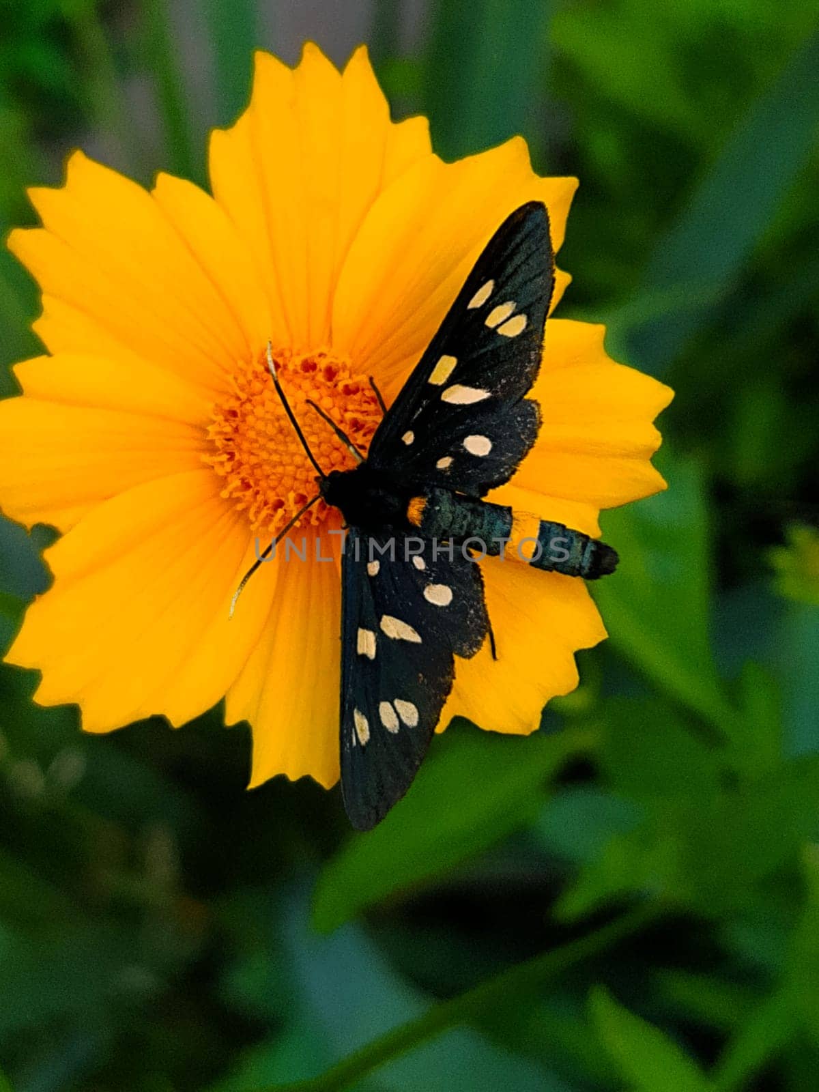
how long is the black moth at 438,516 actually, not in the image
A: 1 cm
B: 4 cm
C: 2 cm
B

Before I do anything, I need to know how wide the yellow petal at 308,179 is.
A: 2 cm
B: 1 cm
B

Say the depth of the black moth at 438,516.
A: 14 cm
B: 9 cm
B

